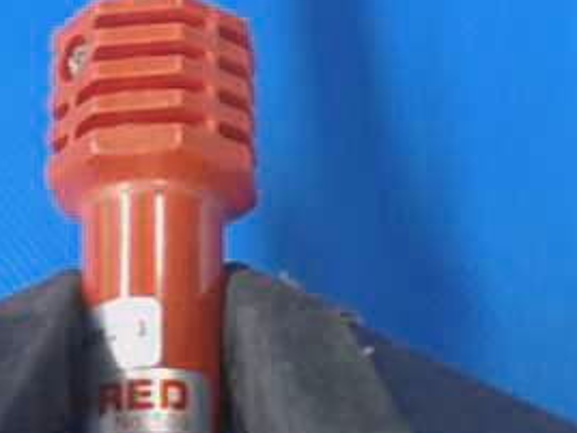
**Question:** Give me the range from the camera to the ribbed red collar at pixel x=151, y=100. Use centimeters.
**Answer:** approximately 15.2 cm

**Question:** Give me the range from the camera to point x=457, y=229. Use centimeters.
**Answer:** approximately 17.8 cm

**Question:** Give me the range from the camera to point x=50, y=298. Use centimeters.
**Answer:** approximately 13.6 cm

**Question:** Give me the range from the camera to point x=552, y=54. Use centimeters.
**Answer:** approximately 18.6 cm

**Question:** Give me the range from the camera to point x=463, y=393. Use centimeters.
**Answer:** approximately 10.2 cm

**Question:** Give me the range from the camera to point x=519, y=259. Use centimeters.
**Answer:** approximately 17.6 cm

